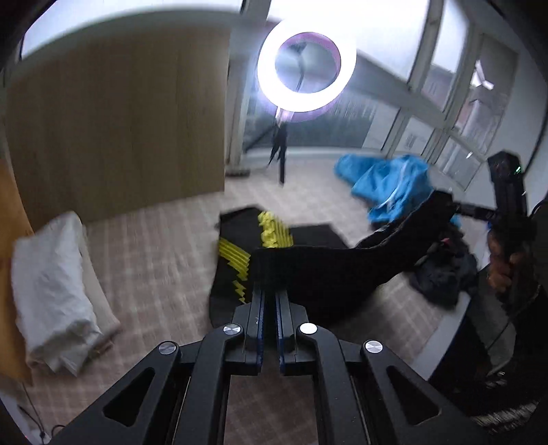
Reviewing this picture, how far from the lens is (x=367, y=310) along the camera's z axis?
317 millimetres

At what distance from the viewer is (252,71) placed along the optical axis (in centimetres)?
37.7

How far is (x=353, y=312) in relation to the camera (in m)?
0.311

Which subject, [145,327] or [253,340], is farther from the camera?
[145,327]

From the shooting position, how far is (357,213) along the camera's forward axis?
1.761 feet

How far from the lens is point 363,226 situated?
19.78 inches

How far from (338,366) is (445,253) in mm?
500

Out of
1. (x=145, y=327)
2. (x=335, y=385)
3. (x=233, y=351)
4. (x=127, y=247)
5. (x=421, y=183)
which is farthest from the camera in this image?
(x=421, y=183)

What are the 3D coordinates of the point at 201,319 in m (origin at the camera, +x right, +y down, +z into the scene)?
(-0.100, 0.124, 0.261)

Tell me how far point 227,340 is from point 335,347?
0.129ft

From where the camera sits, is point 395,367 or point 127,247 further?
point 127,247

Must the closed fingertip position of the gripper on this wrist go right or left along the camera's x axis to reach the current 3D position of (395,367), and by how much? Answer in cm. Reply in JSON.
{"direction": "right", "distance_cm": 4.0}

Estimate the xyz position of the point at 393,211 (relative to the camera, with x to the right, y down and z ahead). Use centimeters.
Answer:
(32.2, -5.1, 49.8)

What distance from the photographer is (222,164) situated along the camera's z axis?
48.2 cm

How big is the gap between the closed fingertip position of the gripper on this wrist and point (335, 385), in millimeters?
86

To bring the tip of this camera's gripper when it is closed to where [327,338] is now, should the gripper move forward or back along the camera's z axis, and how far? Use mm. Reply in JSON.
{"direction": "back", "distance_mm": 62}

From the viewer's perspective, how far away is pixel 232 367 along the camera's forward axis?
0.207 ft

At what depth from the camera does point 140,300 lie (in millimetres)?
253

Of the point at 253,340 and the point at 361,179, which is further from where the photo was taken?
the point at 361,179

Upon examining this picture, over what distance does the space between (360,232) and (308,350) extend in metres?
0.461

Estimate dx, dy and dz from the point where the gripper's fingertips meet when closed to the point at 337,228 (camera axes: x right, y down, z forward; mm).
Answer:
(150, -40, 348)

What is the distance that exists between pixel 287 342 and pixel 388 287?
37.5 centimetres

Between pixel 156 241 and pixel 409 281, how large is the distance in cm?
51.8

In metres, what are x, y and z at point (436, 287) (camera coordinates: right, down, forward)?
(0.359, 0.126, 0.349)

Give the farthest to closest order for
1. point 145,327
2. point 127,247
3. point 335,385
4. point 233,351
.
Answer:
point 127,247
point 145,327
point 233,351
point 335,385

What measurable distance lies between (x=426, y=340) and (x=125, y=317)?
1.717 ft

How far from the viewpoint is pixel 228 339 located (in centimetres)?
6.9
